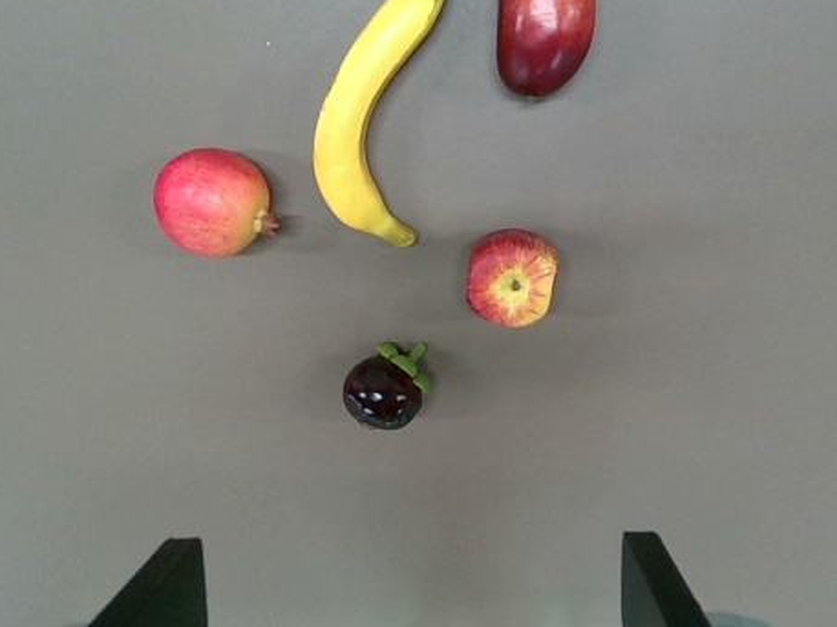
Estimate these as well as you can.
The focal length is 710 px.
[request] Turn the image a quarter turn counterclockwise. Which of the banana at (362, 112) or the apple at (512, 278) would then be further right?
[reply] the apple
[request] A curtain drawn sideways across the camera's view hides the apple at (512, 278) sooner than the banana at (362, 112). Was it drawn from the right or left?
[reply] right
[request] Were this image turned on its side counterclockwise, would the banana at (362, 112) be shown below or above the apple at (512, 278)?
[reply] below
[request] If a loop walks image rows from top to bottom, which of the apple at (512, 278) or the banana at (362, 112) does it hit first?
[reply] the banana
